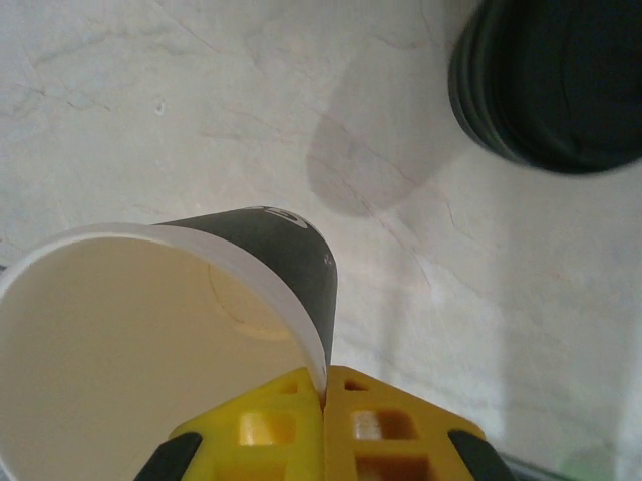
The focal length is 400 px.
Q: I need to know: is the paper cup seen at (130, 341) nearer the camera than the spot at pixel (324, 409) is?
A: No.
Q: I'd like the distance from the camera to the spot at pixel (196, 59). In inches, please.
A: About 9.4 inches.
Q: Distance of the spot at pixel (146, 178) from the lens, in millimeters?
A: About 272 millimeters.
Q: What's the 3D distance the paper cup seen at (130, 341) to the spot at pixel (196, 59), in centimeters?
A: About 18.3 centimeters.
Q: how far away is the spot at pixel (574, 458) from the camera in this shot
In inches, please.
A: About 10.7 inches.
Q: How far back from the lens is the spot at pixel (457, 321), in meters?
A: About 0.257 meters.
